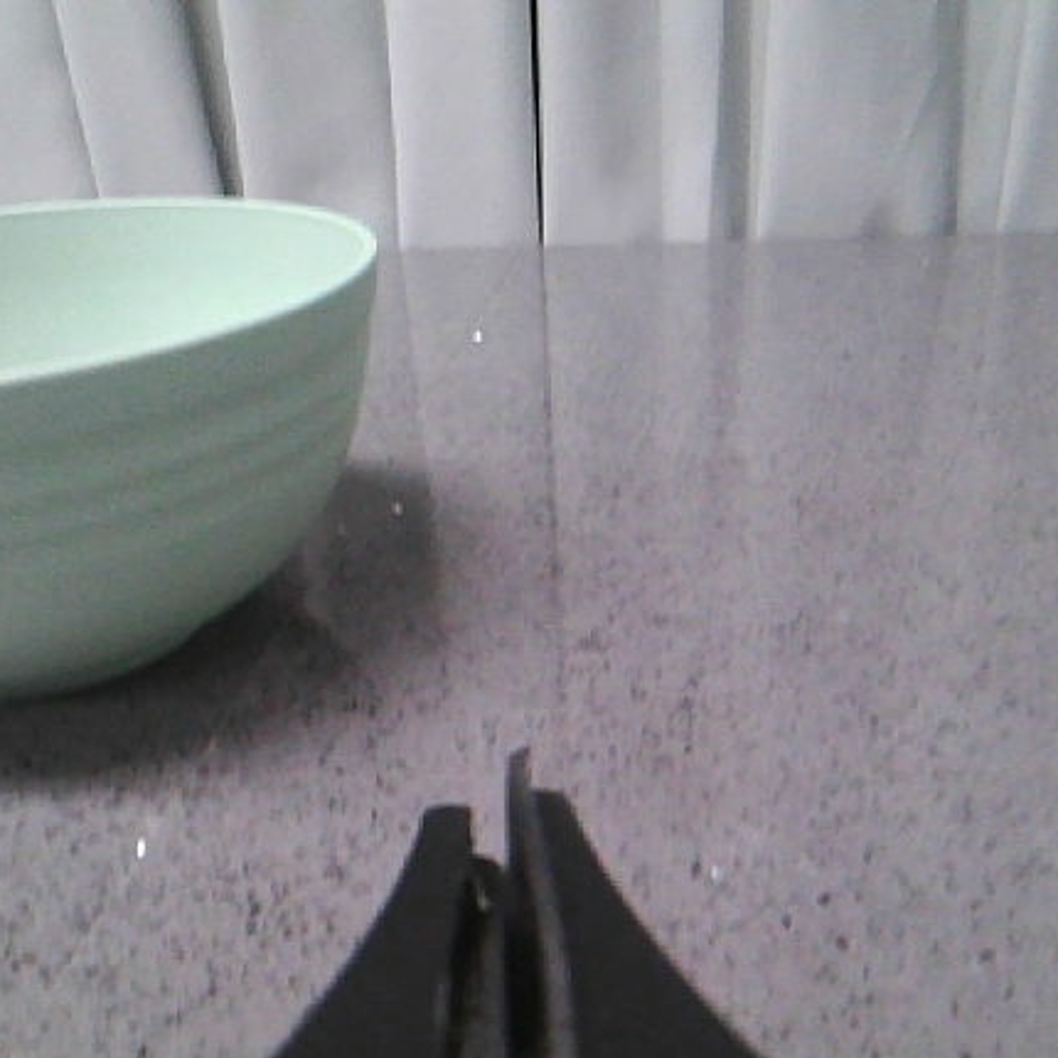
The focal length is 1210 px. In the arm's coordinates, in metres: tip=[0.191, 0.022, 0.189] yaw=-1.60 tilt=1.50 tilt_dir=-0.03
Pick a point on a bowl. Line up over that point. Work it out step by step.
Bowl: pixel (11, 441)
Going straight down, the gripper lands: below the image
Error right in the image ≈ -0.088 m
Error up in the image ≈ 0.120 m
Image right, in the arm's axes = (cos(yaw), sin(yaw)) = (cos(-1.60), sin(-1.60)) = (-0.029, -1.000)
Image up, in the arm's axes = (-sin(yaw), cos(yaw)) = (1.000, -0.029)
Move = error right · image right + error up · image up = -0.088 · (-0.029, -1.000) + 0.120 · (1.000, -0.029) = (0.123, 0.085) m
New position = tip + move = (0.191, 0.022) + (0.123, 0.085) = (0.314, 0.107) m
Length of the move = √(0.123² + 0.085²) = 0.150 m
Already lined up (within 0.02 m)? 0.150 ≥ 0.02, so no
